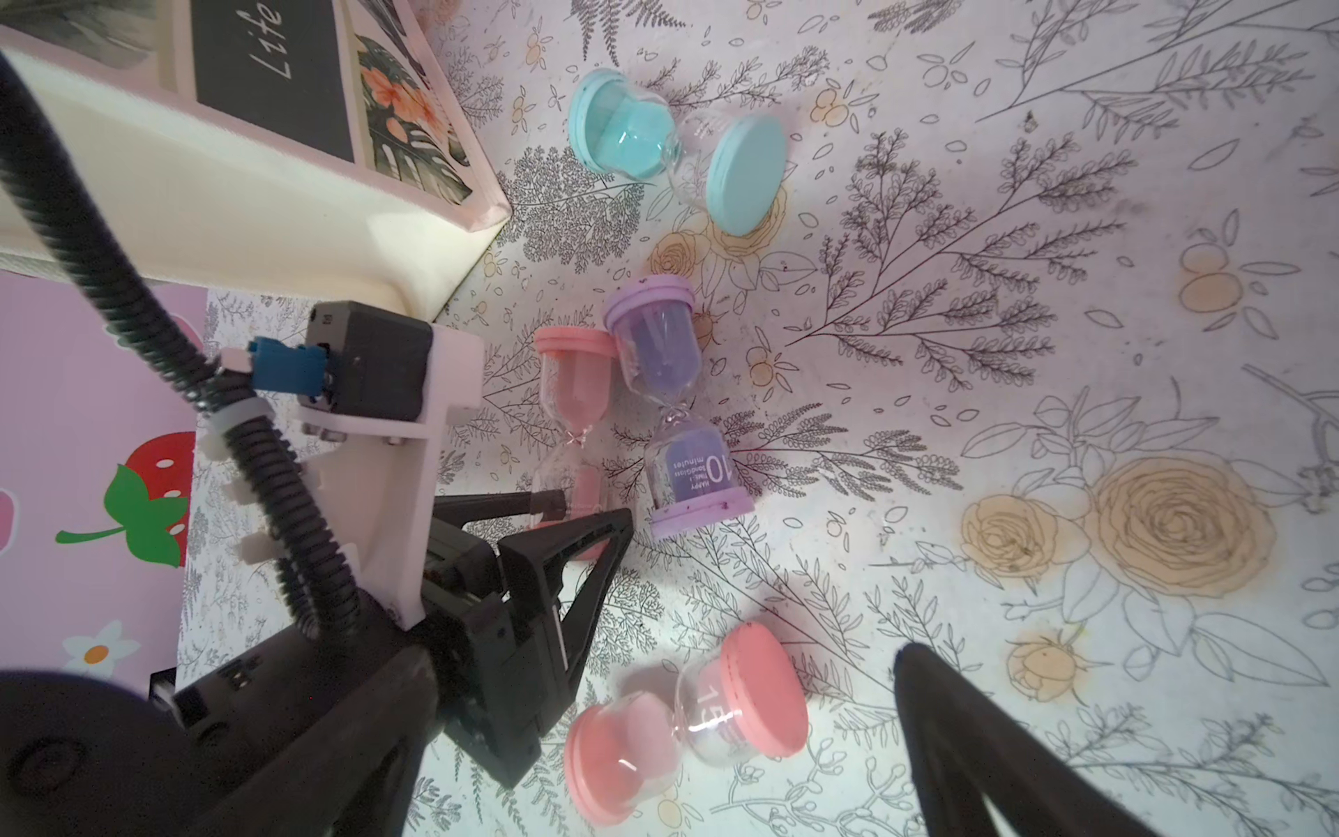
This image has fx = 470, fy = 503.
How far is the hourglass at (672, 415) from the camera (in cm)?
18.1
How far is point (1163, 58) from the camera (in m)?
0.15
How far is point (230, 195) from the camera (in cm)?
23.6
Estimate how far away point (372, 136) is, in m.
0.27
